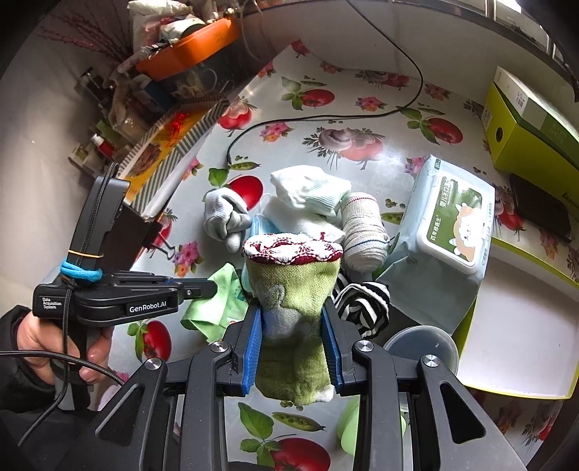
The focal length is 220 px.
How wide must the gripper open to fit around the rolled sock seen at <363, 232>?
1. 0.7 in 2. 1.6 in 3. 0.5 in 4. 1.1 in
2. 1.6 in
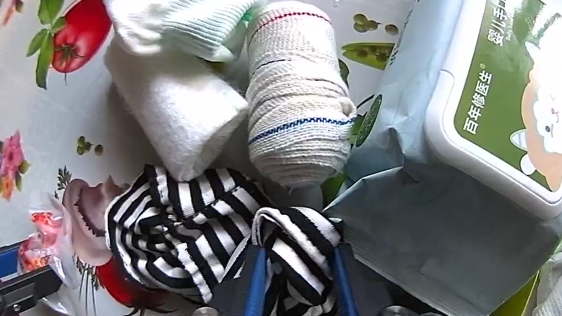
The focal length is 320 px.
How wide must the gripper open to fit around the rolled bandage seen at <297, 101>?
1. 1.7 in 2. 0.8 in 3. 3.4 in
1. 1.7 in
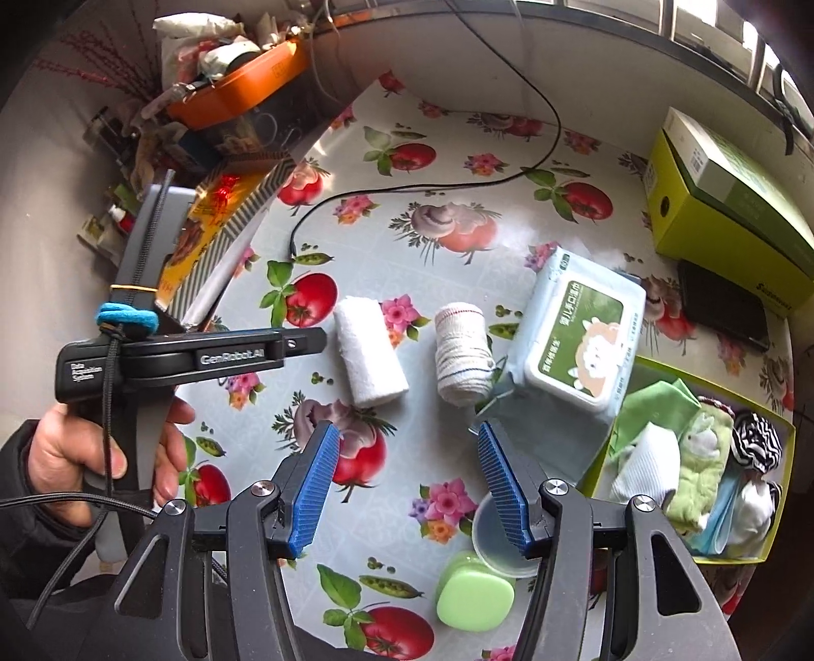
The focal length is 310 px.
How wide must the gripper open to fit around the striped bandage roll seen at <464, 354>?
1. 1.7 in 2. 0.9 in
1. 1.7 in
